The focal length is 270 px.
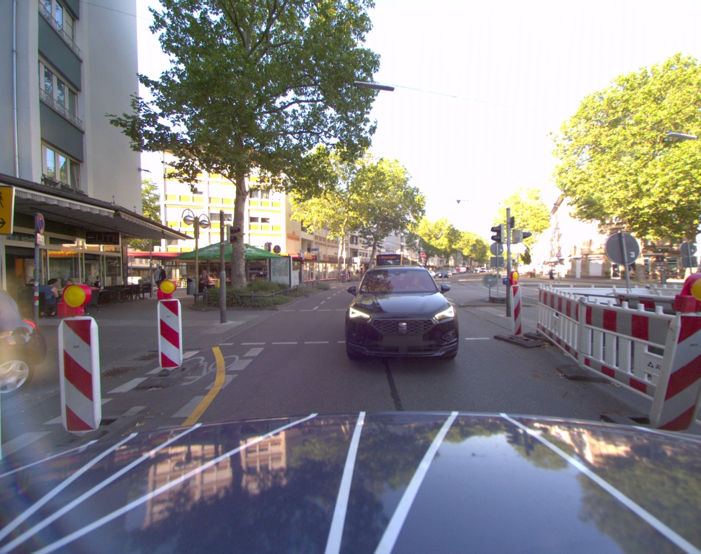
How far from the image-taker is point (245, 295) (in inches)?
474

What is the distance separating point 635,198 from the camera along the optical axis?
24.3m

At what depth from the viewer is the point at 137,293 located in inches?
614

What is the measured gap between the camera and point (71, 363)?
8.10 ft

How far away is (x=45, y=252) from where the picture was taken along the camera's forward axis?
10.8m

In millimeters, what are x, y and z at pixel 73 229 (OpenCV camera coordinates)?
(-11860, -2057, 12315)

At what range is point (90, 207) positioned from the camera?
28.1 ft

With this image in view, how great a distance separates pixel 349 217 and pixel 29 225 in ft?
98.3

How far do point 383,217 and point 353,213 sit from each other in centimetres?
1651

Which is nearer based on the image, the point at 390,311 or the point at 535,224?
the point at 390,311

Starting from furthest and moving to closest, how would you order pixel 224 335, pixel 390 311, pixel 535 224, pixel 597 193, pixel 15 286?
1. pixel 535 224
2. pixel 597 193
3. pixel 15 286
4. pixel 224 335
5. pixel 390 311

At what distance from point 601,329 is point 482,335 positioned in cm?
342

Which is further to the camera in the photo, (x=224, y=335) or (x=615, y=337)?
(x=224, y=335)

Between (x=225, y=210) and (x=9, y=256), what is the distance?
22.7 m

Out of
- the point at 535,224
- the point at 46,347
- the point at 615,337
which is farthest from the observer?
the point at 535,224

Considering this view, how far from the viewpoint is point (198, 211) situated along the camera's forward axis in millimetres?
30592

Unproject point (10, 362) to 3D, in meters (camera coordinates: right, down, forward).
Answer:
(-4.27, 1.07, 3.66)

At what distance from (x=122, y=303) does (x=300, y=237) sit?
24055 mm

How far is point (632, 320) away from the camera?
9.62 ft

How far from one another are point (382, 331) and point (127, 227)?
13876mm

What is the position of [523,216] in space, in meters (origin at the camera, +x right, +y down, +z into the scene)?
(32.40, -11.34, 49.53)

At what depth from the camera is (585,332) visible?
3.50m
